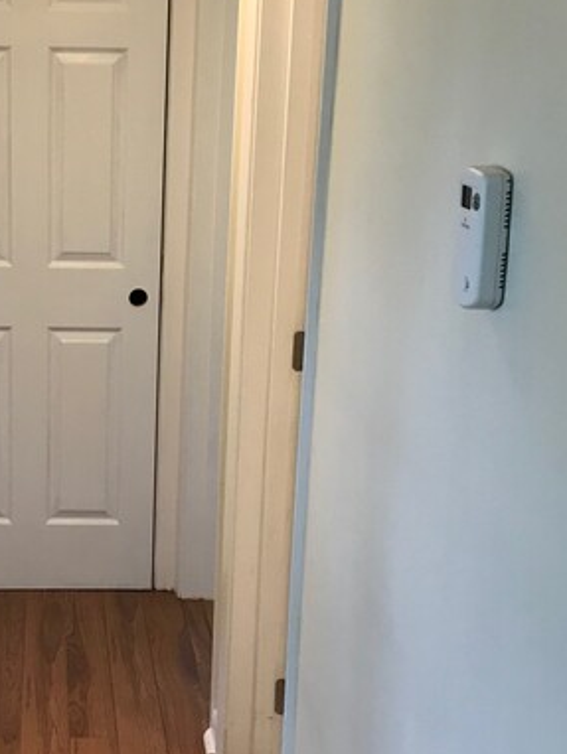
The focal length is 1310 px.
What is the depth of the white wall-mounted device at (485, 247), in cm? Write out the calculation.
Endpoints: (488, 165), (479, 311)
Real span ≈ 13.1 cm
Span in the image = √((488 - 479)² + (311 - 165)²) = 146 px
Depth = focal length · real span / span in the image = 1310 · 13.1 / 146 = 117.5 cm
